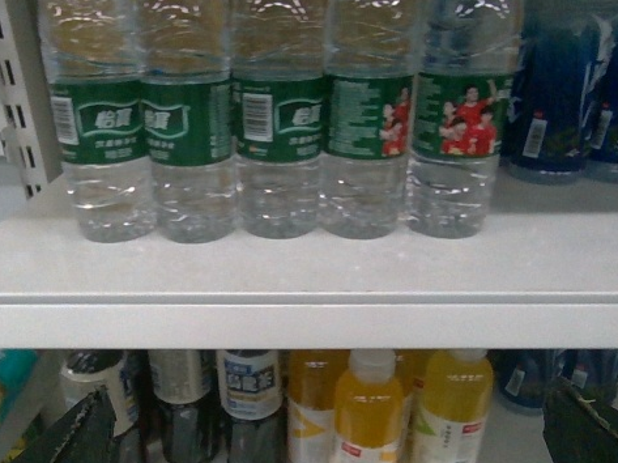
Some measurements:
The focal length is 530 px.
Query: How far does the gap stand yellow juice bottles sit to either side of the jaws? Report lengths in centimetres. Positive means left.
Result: -7.4
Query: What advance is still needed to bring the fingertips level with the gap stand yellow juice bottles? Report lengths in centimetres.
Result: 27.0
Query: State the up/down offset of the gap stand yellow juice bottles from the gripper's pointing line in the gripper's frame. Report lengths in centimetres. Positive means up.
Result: -27.1
